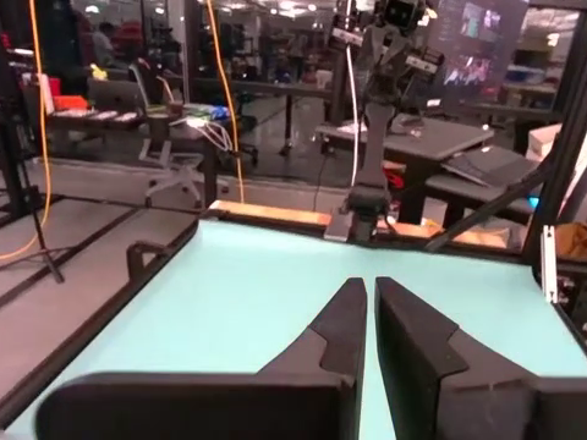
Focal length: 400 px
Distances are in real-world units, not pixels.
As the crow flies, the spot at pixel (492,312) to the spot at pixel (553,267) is 190 mm.
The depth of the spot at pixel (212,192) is 2659 mm.
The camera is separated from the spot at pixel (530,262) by 802 mm.
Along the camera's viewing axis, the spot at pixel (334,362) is 61 mm out.
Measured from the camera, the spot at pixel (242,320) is 624 mm away.
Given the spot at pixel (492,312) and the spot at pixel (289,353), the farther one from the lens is the spot at pixel (492,312).
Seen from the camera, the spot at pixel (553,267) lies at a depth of 733 mm.
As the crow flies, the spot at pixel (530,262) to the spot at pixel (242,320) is 615 mm.
